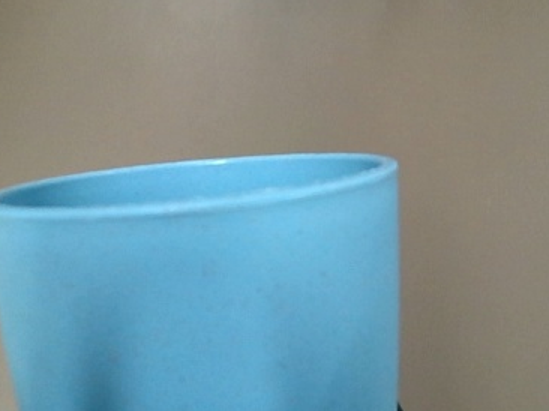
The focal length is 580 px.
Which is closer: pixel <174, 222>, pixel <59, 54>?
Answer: Pixel <174, 222>.
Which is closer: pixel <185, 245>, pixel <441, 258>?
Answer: Pixel <185, 245>.
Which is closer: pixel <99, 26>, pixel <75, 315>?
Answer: Pixel <75, 315>.
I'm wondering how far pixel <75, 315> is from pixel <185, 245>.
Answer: Approximately 0.019 m.
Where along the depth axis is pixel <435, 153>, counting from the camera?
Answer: Approximately 0.547 m.
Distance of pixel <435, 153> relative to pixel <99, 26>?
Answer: Approximately 0.345 m.
